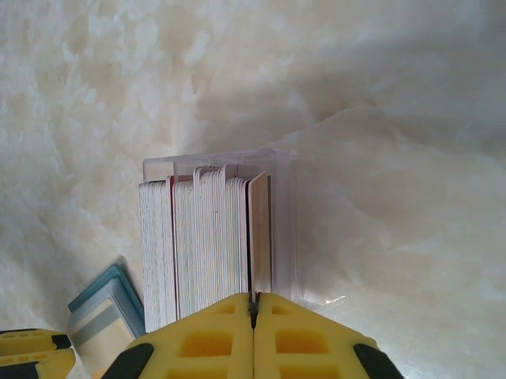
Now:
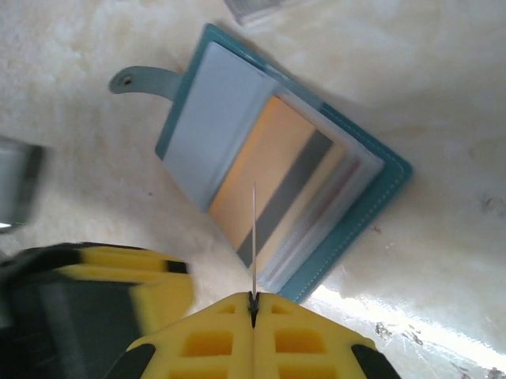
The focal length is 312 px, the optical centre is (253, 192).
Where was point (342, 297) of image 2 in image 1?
out of view
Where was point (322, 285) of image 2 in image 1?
out of view
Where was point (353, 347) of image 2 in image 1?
on the gripper
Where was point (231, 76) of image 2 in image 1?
hidden
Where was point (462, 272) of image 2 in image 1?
out of view
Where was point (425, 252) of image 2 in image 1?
out of view
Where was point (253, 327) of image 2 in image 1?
on the gripper
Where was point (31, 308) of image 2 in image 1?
out of view
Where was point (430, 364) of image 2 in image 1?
out of view
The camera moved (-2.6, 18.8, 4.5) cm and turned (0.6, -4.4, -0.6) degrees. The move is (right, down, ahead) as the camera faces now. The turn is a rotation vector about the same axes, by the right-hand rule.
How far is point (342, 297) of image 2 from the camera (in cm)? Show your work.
Match in image 1: out of view, so can't triangulate
Depth by eye: about 16.5 cm
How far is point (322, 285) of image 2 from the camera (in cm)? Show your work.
Match in image 1: out of view, so can't triangulate
Depth by eye: about 17.2 cm
